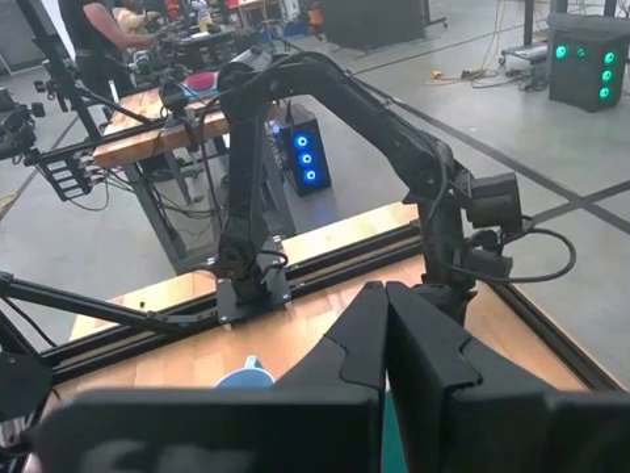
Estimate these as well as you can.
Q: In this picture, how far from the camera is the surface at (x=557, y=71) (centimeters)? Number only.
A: 322
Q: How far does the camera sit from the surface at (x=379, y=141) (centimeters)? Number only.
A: 52
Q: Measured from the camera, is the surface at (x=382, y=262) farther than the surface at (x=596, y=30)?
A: No.
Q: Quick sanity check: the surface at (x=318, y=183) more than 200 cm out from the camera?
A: Yes.
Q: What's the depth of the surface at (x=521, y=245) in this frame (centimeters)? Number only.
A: 198
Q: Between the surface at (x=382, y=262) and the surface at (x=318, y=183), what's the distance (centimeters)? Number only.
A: 217
